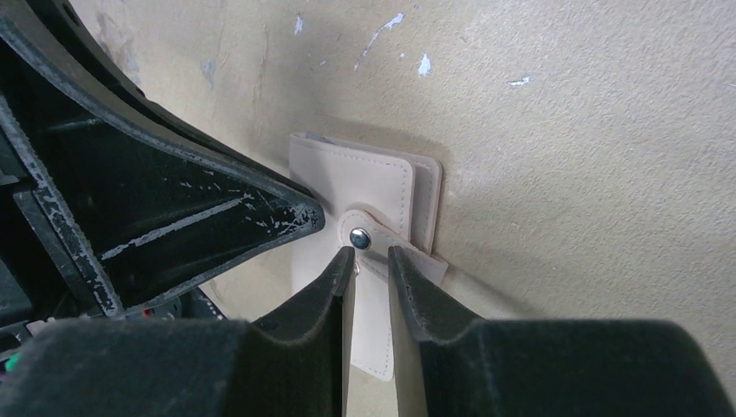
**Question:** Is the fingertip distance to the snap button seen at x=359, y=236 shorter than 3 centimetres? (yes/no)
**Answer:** yes

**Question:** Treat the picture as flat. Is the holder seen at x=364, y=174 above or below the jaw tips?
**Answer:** above

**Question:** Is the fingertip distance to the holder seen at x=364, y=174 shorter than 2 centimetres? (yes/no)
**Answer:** no

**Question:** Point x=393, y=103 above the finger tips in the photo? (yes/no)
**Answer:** yes

